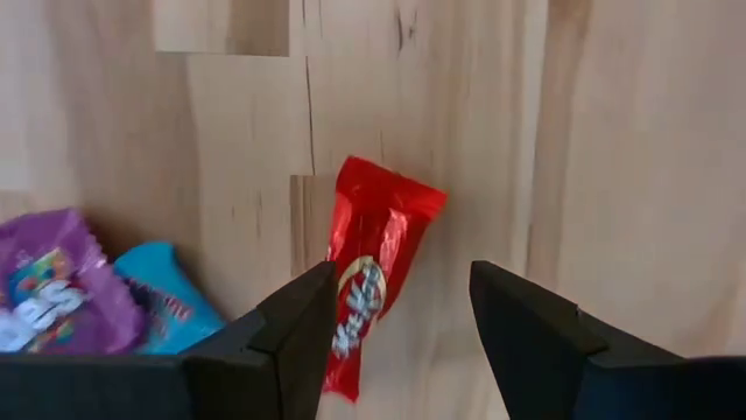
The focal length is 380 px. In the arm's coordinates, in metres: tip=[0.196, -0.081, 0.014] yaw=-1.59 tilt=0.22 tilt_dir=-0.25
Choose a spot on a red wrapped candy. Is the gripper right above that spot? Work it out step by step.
Red wrapped candy: at (367, 280)
Where the gripper would land: (402, 259)
Gap right in the picture: about -0.012 m
Gap up in the picture: about -0.007 m
Picture right, in the arm's axes = (cos(yaw), sin(yaw)) = (cos(-1.59), sin(-1.59)) = (-0.019, -1.000)
Picture up, in the arm's axes = (-sin(yaw), cos(yaw)) = (1.000, -0.019)
Move = gap right * picture right + gap up * picture up = -0.012 * (-0.019, -1.000) + (-0.007) * (1.000, -0.019) = (-0.007, 0.012) m
Target = tip + move = (0.196, -0.081) + (-0.007, 0.012) = (0.189, -0.069) m
Distance to move = sqrt((-0.007)^2 + 0.012^2) = 0.014 m
Lined up (within 0.02 m)? 0.014 < 0.02, so yes
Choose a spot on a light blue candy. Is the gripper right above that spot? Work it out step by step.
Light blue candy: at (163, 306)
Where the gripper would land: (402, 259)
Gap right in the picture: about -0.085 m
Gap up in the picture: about -0.018 m
Picture right, in the arm's axes = (cos(yaw), sin(yaw)) = (cos(-1.59), sin(-1.59)) = (-0.019, -1.000)
Picture up, in the arm's axes = (-sin(yaw), cos(yaw)) = (1.000, -0.019)
Move = gap right * picture right + gap up * picture up = -0.085 * (-0.019, -1.000) + (-0.018) * (1.000, -0.019) = (-0.016, 0.085) m
Target = tip + move = (0.196, -0.081) + (-0.016, 0.085) = (0.180, 0.004) m
Distance to move = sqrt((-0.016)^2 + 0.085^2) = 0.086 m
Lined up (within 0.02 m)? 0.086 >= 0.02, so no
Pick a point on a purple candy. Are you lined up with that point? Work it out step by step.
Purple candy: at (48, 296)
Where the gripper would land: (402, 259)
Gap right in the picture: about -0.122 m
Gap up in the picture: about -0.012 m
Picture right, in the arm's axes = (cos(yaw), sin(yaw)) = (cos(-1.59), sin(-1.59)) = (-0.019, -1.000)
Picture up, in the arm's axes = (-sin(yaw), cos(yaw)) = (1.000, -0.019)
Move = gap right * picture right + gap up * picture up = -0.122 * (-0.019, -1.000) + (-0.012) * (1.000, -0.019) = (-0.010, 0.122) m
Target = tip + move = (0.196, -0.081) + (-0.010, 0.122) = (0.186, 0.041) m
Distance to move = sqrt((-0.010)^2 + 0.122^2) = 0.122 m
Lined up (within 0.02 m)? 0.122 >= 0.02, so no
